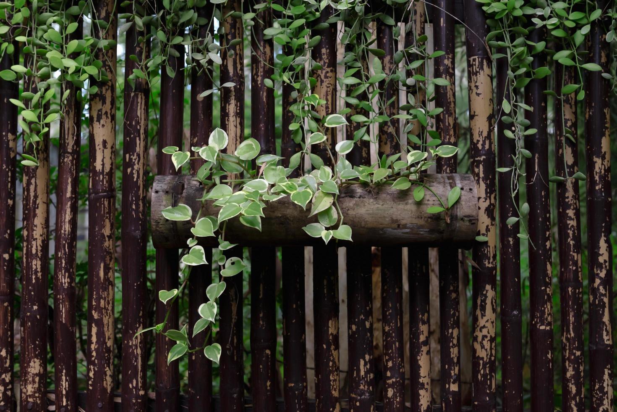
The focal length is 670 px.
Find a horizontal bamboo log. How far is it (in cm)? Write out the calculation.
Location: (355, 209)
Endpoints: (150, 216), (476, 214)
Size in pixels = sqrt((476 - 150)**2 + (216 - 214)**2) = 326 px
True size ~ 47.4 cm
Distance = focal length * true size / size in pixels = 670 * 47.4 / 326 = 97.4 cm
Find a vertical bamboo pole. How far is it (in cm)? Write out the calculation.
Location: (262, 254)
Endpoints: (262, 10), (262, 409)
Size in pixels = 409 - 10 = 399 px
True size ~ 65.4 cm
Distance = focal length * true size / size in pixels = 670 * 65.4 / 399 = 109.8 cm
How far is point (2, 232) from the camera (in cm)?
111.9
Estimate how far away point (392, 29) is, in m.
1.119
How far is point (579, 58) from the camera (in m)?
1.089
